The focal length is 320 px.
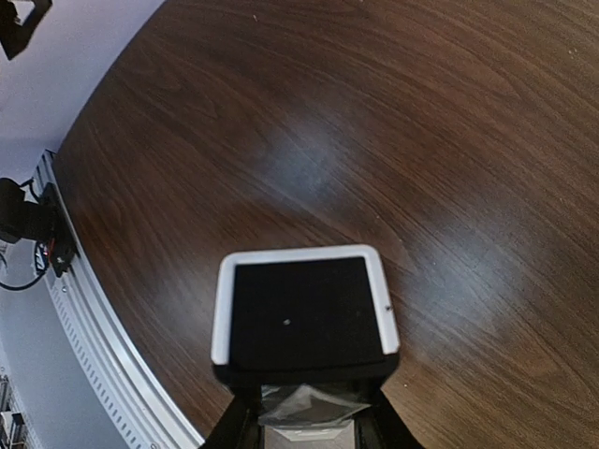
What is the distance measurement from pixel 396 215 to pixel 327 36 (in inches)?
8.49

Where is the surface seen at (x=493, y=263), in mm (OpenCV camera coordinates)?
(147, 32, 215)

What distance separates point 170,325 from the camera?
30.8cm

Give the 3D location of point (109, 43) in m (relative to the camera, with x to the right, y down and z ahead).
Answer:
(-0.376, -0.347, 0.467)

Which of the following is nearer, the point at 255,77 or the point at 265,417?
the point at 265,417

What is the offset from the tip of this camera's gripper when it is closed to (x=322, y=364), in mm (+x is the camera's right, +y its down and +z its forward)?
(1, -34, -49)

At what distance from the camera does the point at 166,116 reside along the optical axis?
374 mm

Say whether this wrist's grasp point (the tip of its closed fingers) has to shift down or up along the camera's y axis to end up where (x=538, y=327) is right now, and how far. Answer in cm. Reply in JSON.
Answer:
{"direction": "down", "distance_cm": 2.8}

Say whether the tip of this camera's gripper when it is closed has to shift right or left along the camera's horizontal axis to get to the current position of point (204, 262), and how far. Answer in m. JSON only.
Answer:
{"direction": "left", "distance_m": 0.101}

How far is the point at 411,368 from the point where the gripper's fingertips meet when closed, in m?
0.17

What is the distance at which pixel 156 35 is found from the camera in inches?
17.34

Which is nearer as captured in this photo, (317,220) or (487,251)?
(487,251)

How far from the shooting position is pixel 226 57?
0.36 m

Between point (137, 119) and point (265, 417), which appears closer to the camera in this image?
point (265, 417)

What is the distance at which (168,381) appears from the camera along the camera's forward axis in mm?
297

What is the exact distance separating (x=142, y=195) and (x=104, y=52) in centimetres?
36.8

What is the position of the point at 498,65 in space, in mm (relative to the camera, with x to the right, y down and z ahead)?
(185, -149, 238)

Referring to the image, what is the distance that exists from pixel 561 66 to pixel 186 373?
49.3 cm

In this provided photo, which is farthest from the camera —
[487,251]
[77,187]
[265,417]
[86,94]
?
[86,94]

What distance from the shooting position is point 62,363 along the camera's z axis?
0.37 metres

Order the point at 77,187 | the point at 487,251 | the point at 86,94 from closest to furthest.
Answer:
the point at 487,251, the point at 77,187, the point at 86,94

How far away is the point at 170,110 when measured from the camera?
1.224 ft

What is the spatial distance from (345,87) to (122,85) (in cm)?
39.3

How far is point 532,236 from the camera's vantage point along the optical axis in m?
0.21

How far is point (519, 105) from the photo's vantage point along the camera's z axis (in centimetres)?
22.6

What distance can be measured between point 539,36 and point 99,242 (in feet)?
1.95

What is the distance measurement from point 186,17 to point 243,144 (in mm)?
303
